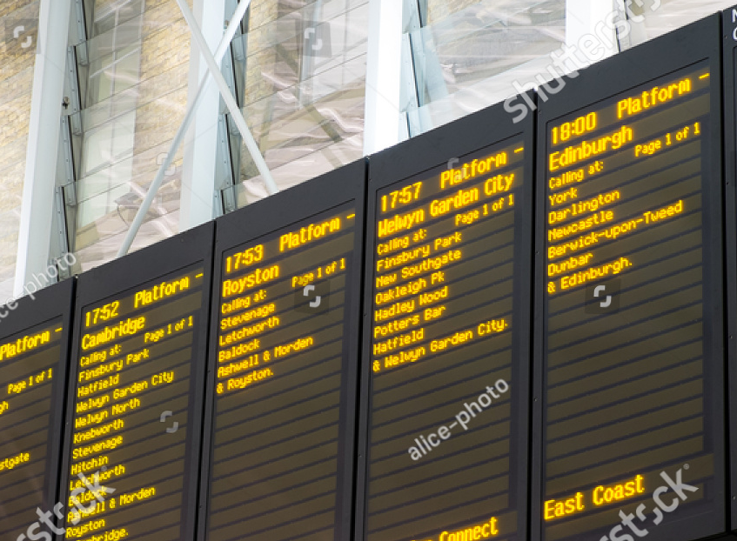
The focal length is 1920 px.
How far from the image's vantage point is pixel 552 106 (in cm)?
761

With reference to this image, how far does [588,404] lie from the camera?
22.8 feet

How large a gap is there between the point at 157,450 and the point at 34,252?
285 centimetres

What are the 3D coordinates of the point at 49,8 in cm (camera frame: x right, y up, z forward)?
(-188, 155, 1132)

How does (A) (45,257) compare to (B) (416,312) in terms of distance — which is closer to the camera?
(B) (416,312)

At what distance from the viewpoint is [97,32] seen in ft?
37.8

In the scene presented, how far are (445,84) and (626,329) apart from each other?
2.93 m

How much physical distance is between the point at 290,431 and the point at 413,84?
2.53m

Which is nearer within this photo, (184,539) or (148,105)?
(184,539)

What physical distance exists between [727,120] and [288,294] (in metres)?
2.07

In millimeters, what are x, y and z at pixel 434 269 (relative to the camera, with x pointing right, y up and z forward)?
(263, 5, 7667)

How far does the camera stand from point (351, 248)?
7995mm

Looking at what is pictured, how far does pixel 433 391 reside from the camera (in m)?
7.43

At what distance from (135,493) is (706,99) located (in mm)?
2975

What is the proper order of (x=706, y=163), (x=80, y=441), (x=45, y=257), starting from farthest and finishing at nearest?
1. (x=45, y=257)
2. (x=80, y=441)
3. (x=706, y=163)

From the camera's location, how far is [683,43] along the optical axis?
7326mm

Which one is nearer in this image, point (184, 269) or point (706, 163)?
point (706, 163)

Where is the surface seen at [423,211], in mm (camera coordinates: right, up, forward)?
(222, 238, 7830)

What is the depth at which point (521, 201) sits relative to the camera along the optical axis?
295 inches

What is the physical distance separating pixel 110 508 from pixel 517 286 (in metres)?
2.17

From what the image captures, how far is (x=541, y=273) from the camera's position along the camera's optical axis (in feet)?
23.9

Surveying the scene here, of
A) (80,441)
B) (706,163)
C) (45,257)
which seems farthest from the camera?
(45,257)

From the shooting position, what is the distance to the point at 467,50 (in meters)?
9.56
